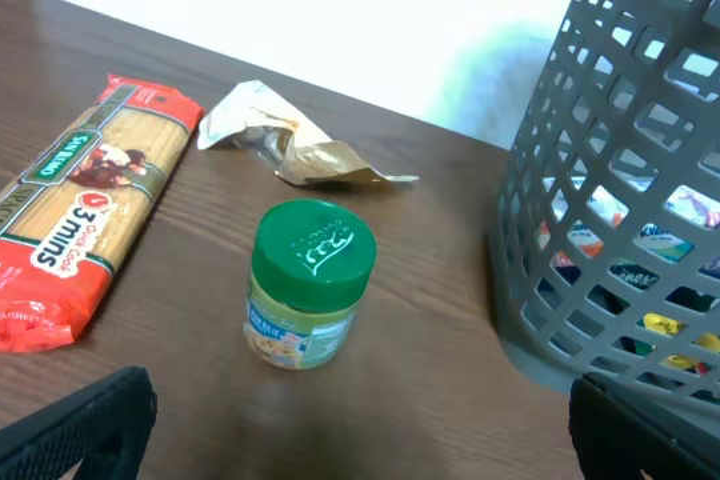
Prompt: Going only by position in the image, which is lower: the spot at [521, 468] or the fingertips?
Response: the spot at [521, 468]

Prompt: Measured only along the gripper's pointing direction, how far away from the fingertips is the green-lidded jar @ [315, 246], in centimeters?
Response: 13.1 centimeters

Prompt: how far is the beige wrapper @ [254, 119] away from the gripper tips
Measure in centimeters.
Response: 35.9 centimeters

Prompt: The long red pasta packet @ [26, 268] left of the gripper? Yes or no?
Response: yes

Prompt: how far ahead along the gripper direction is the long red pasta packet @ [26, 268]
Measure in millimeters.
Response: 131 millimeters

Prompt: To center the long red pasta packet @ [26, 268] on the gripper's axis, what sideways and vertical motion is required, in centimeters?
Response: left: 18.2 centimeters, down: 4.4 centimeters

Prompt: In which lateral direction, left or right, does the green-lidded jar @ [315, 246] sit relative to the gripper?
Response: left

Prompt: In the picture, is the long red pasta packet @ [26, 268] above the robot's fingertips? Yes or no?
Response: yes

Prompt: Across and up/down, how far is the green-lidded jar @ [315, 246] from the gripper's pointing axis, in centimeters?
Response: left: 2.4 centimeters, down: 3.0 centimeters

